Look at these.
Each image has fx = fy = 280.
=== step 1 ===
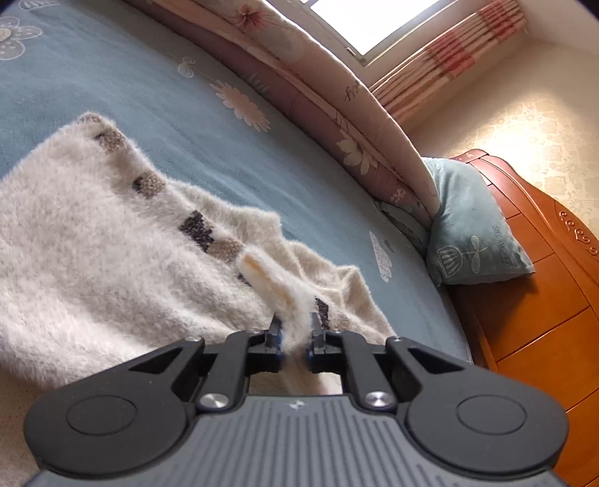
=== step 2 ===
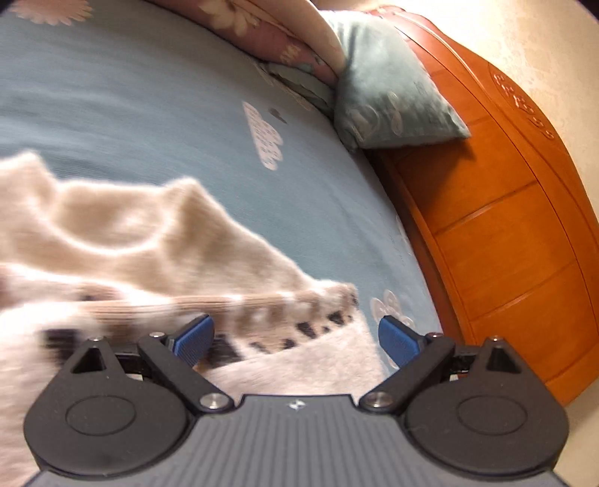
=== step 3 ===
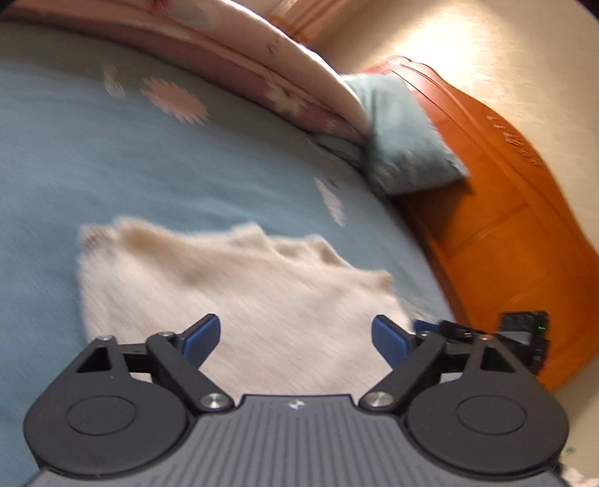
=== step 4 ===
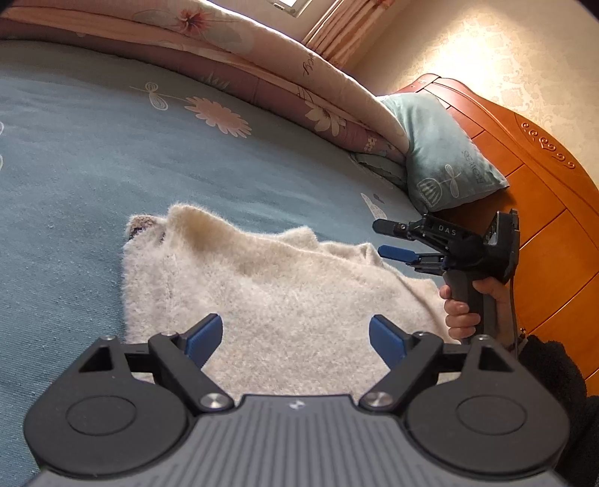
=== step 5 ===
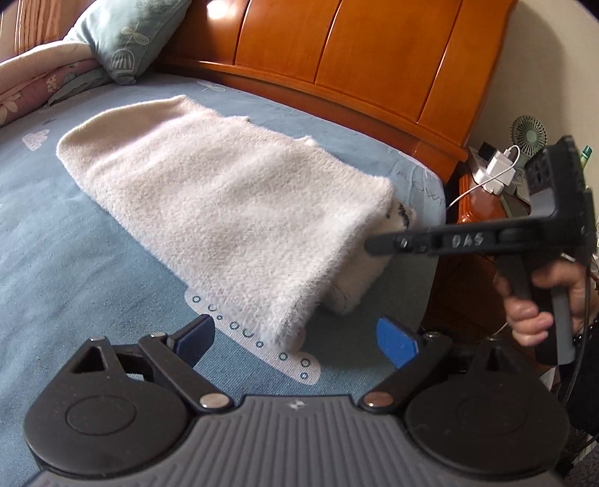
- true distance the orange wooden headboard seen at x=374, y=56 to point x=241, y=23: 15.1 inches
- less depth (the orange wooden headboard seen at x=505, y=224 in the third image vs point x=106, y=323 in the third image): Point x=106, y=323 in the third image
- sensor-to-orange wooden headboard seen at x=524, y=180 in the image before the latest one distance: 30.6 inches
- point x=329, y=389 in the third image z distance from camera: 7.5 inches
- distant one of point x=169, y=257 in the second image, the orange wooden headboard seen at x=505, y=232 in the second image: The orange wooden headboard seen at x=505, y=232 in the second image
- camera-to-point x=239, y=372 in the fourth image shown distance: 6.8 inches
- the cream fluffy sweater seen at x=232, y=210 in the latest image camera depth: 10.0 inches
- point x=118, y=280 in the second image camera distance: 4.7 inches
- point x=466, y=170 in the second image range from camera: 26.3 inches
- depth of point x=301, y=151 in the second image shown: 17.4 inches
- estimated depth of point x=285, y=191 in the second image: 13.2 inches
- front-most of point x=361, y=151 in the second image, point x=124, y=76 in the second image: Point x=124, y=76 in the second image
